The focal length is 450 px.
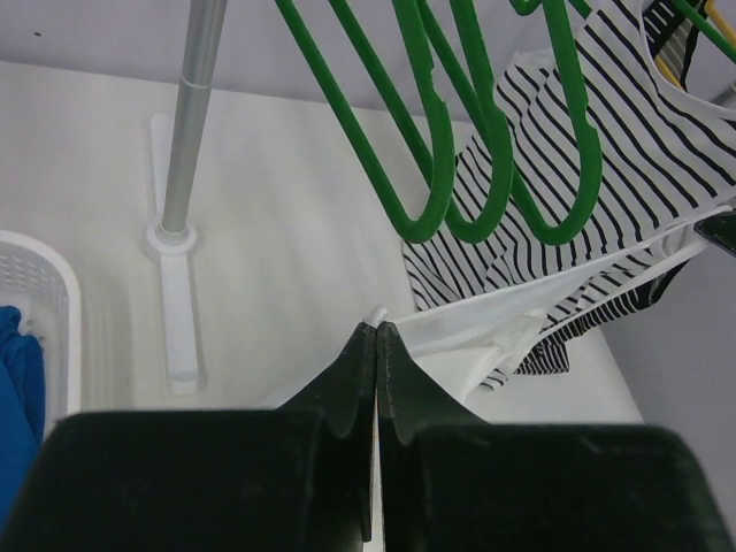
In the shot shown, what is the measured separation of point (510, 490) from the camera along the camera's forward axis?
3.0cm

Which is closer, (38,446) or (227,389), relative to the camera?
(38,446)

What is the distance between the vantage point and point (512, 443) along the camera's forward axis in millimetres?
32

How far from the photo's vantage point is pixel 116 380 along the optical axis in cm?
45.2

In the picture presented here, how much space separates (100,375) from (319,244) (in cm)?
30.6

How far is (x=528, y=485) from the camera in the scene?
0.031m

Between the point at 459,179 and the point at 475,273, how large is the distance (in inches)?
5.92

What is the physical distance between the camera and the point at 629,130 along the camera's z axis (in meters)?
0.487

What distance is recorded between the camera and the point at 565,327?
0.615 metres

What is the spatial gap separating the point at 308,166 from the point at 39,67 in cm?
36.3

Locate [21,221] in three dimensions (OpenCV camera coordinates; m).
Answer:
(-0.382, -0.060, 0.481)

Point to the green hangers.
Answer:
(421,230)

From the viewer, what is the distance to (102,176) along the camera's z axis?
1.780 feet

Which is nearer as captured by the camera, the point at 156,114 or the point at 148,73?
the point at 156,114

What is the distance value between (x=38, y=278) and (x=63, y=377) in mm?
94

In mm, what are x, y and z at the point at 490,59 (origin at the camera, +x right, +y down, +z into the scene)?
(206, -384, 787)

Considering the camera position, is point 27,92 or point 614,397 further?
point 614,397

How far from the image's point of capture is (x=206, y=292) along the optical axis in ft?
1.746
